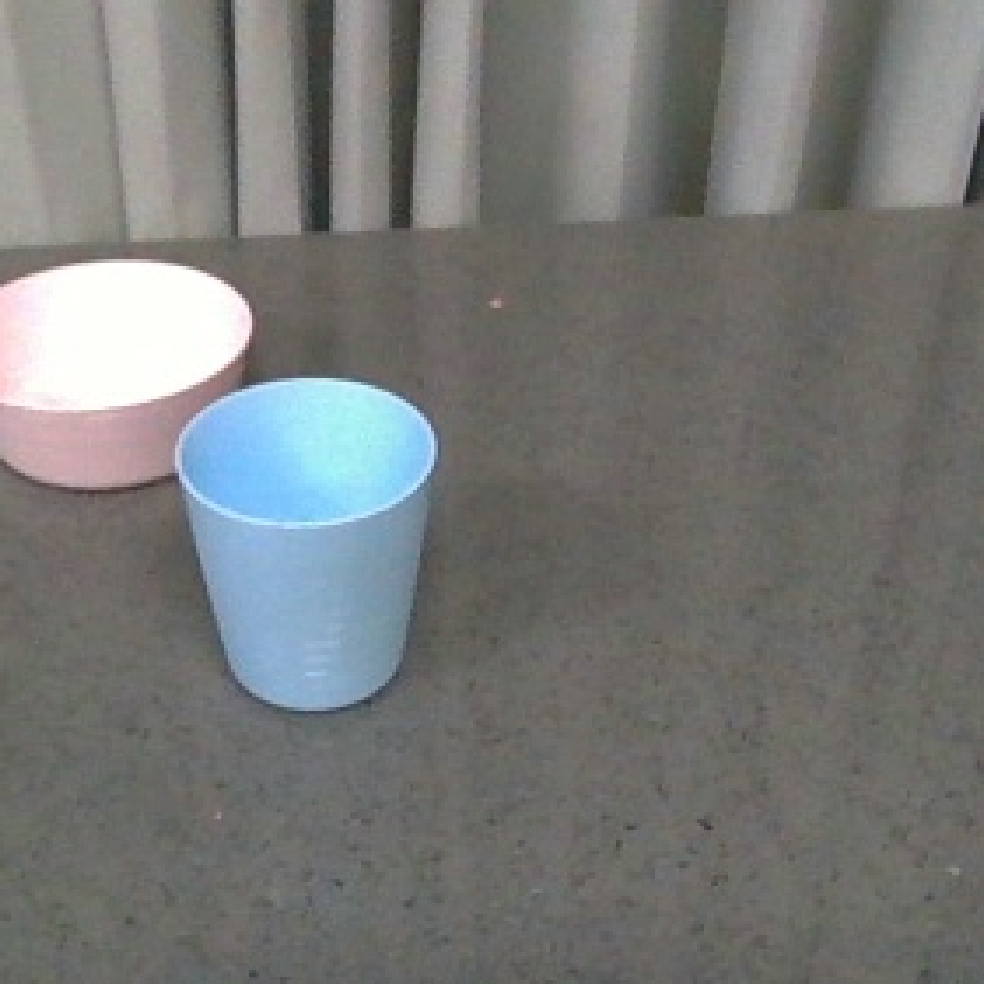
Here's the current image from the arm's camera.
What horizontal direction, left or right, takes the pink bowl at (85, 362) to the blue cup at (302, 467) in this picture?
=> right
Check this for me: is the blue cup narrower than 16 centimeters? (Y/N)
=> Y
